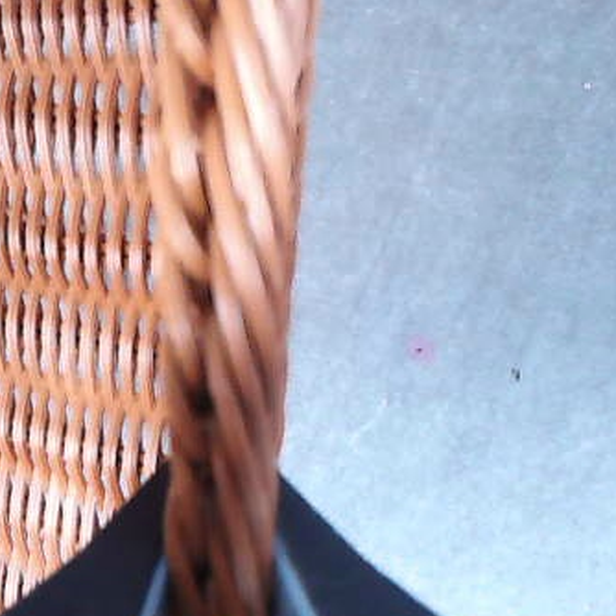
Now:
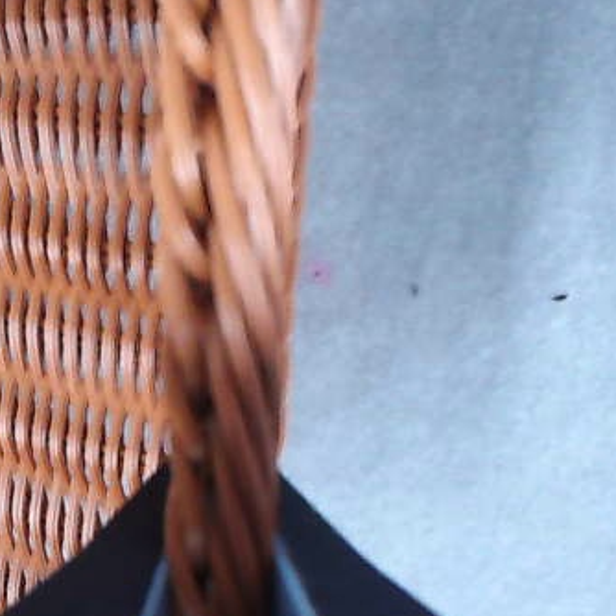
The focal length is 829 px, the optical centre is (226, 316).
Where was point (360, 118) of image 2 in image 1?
[472, 206]
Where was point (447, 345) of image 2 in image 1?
[546, 433]
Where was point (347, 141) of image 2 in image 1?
[458, 226]
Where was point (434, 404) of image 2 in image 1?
[530, 492]
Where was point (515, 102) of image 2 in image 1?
out of view
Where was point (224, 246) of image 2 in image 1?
moved
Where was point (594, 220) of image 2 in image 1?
out of view
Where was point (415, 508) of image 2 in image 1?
[504, 595]
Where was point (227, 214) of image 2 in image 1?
moved
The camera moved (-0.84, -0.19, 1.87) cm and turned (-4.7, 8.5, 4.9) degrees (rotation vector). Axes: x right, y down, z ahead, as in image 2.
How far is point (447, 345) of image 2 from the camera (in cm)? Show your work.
Same point in image 1: (546, 433)
Lens distortion: small
Corrected for the turn = (546, 433) rotated by (4.7, -8.5, -4.9) degrees = (415, 339)
Shift in x = 415 − 447 = -32 px
Pixels from centre = 415 − 226 = 189 px
Depth = (focal length × move right − pixels from centre × move ahead) ÷ shift = (829 × (-0.84) − 189 × 1.87) ÷ (-32) = (-696.36 − 353.43) ÷ (-32) = -1049.79 ÷ (-32) = 32.8 cm
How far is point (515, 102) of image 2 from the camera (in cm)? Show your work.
Same point in image 1: out of view, so can't triangulate
Estimated depth ≈ 31.4 cm
